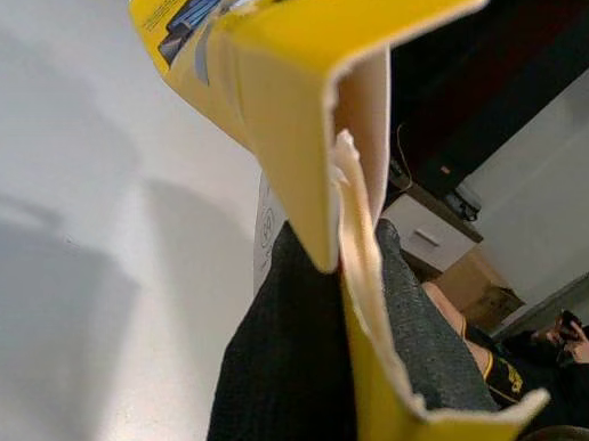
the surface at <150, 266> distance from lens	26.7 cm
camera range to the surface at <89, 225>	25.6 cm
viewer distance to the surface at <187, 226>	31.8 cm
the surface at <327, 320> z-depth	6.7 cm
more remote of the surface at <335, 293> and the surface at <38, 261>	the surface at <38, 261>
line length the surface at <38, 261> to the surface at <150, 266>	6.2 cm
